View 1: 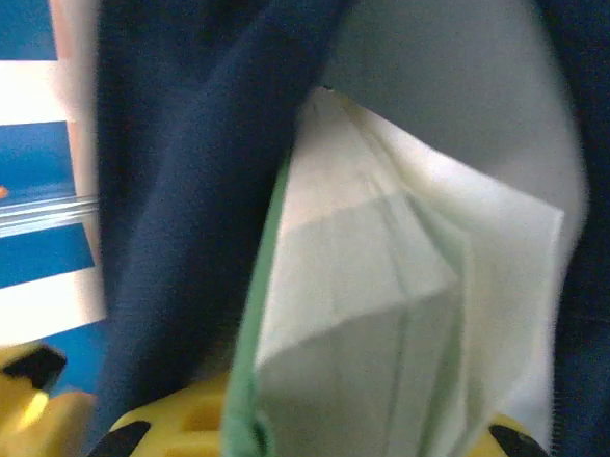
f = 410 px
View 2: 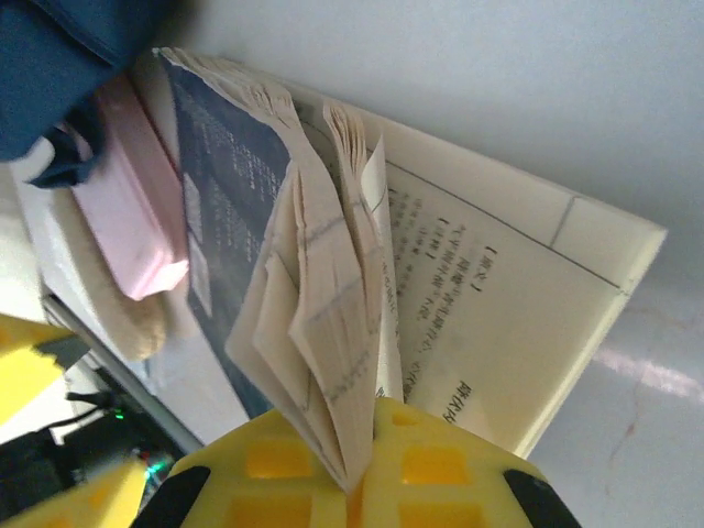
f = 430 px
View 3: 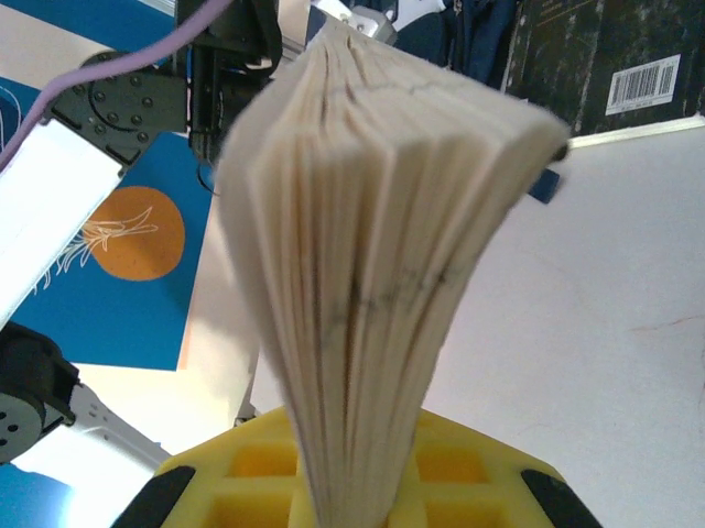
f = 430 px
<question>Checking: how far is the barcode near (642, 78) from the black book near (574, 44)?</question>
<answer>7 cm</answer>
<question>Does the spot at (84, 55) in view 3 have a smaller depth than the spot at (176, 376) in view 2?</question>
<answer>Nope</answer>
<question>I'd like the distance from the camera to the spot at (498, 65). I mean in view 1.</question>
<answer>16 cm</answer>
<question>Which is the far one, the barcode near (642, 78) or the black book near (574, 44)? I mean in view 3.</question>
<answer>The black book</answer>
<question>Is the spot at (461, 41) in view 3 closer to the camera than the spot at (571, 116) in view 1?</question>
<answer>Nope</answer>
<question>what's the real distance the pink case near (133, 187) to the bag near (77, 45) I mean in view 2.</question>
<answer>7 cm</answer>
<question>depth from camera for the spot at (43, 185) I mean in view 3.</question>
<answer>28 cm</answer>
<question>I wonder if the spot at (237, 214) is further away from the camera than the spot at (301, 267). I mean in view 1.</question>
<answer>Yep</answer>
